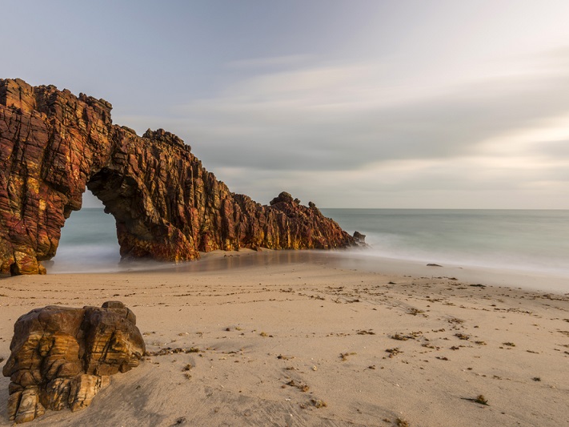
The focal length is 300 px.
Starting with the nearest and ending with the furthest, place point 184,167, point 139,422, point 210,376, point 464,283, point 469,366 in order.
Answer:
1. point 139,422
2. point 210,376
3. point 469,366
4. point 464,283
5. point 184,167

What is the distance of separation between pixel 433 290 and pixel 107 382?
48.1 feet

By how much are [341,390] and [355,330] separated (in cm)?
355

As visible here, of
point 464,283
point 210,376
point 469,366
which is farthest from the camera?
point 464,283

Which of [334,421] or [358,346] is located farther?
[358,346]

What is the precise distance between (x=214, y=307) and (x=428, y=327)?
23.0 feet

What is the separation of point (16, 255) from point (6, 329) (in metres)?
10.7

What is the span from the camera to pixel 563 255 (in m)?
33.4

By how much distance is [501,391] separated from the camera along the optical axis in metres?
5.22

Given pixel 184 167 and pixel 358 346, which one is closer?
pixel 358 346

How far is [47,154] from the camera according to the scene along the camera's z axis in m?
18.1

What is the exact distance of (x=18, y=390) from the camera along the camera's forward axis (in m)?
4.27

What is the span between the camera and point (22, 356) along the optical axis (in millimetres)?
4331

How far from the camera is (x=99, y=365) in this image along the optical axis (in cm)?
489

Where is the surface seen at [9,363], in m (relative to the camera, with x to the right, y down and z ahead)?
(-4.05, 2.20, 4.32)

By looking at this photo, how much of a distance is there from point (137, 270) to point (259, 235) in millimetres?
14660

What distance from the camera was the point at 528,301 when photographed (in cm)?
1354

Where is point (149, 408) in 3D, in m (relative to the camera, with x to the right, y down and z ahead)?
(-1.98, 2.86, 4.34)

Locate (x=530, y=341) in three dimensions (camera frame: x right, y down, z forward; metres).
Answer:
(6.41, 3.35, 7.96)

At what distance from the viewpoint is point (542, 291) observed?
1610 centimetres

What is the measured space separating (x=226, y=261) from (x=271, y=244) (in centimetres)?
965

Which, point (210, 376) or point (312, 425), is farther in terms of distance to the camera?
point (210, 376)

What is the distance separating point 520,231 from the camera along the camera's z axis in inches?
2487
